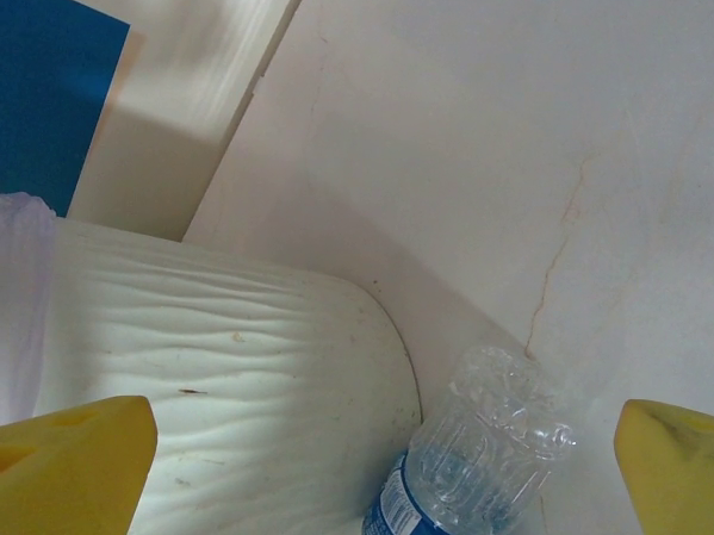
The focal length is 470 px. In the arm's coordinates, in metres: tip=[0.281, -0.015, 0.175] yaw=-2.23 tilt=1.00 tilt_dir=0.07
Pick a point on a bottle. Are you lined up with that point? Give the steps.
Bottle: at (478, 461)
Where the gripper would land, going straight down: (650, 385)
Gap right in the image ≈ -0.054 m
Gap up in the image ≈ -0.032 m
Image right, in the arm's axes = (cos(yaw), sin(yaw)) = (cos(-2.23), sin(-2.23)) = (-0.612, -0.790)
Image up, in the arm's axes = (-sin(yaw), cos(yaw)) = (0.790, -0.612)
Move = gap right · image right + gap up · image up = -0.054 · (-0.612, -0.790) + (-0.032) · (0.790, -0.612) = (0.008, 0.062) m
New position = tip + move = (0.281, -0.015) + (0.008, 0.062) = (0.289, 0.047) m
Length of the move = √(0.008² + 0.062²) = 0.063 m
Lined up (within 0.02 m)? 0.063 ≥ 0.02, so no
